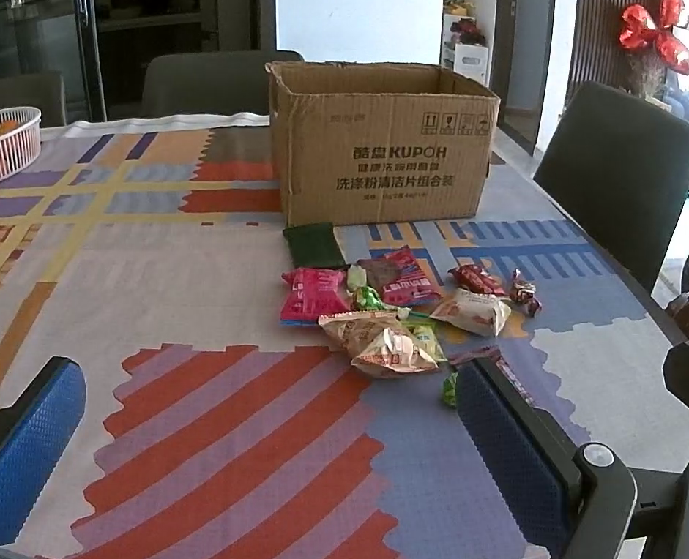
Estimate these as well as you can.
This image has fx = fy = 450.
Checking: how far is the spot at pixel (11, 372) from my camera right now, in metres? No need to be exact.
That's 0.28 metres.
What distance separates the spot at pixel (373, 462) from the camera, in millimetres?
Maybe 266 millimetres.
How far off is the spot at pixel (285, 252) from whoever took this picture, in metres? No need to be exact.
Roughly 0.44 metres from the viewpoint.
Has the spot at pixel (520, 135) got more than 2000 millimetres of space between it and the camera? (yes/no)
Yes
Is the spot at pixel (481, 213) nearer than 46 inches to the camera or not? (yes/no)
Yes
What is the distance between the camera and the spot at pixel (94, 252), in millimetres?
Around 417 millimetres.
